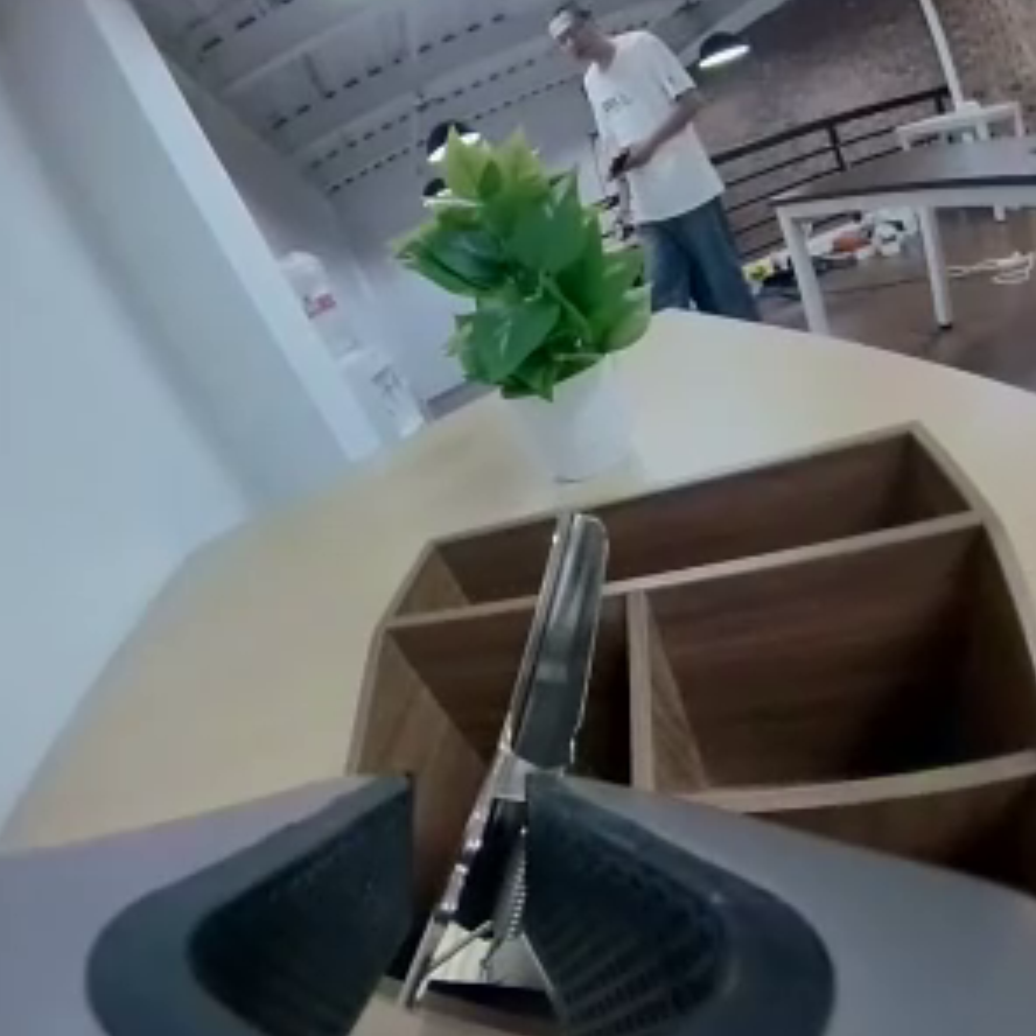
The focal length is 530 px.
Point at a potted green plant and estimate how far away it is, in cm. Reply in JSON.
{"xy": [512, 239], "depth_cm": 34.6}
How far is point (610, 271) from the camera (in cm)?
35.6
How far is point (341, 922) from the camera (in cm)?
7.4
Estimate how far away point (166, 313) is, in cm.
108.0
